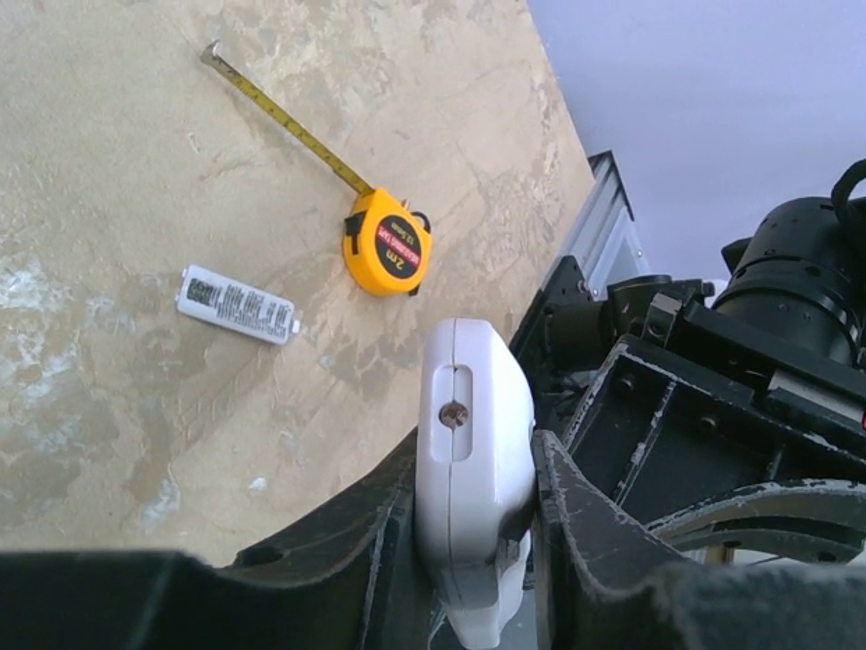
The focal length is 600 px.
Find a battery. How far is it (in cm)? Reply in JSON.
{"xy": [218, 300], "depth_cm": 28.6}
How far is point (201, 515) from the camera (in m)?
0.272
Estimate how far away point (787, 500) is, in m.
0.179
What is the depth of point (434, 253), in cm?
43.6
